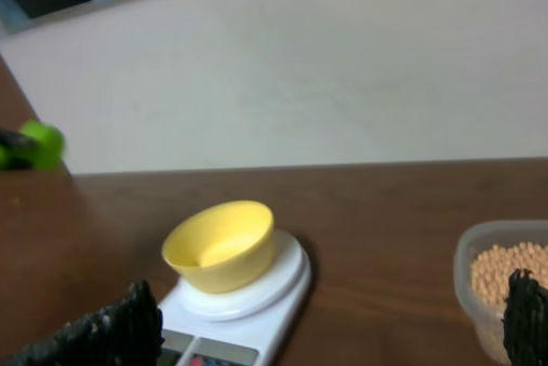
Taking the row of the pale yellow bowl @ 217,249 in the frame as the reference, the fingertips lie below it.
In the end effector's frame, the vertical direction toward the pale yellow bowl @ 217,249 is down.
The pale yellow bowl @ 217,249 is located 346 mm from the end effector's fingertips.
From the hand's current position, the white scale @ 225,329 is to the left.
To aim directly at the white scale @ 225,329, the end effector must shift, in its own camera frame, down.
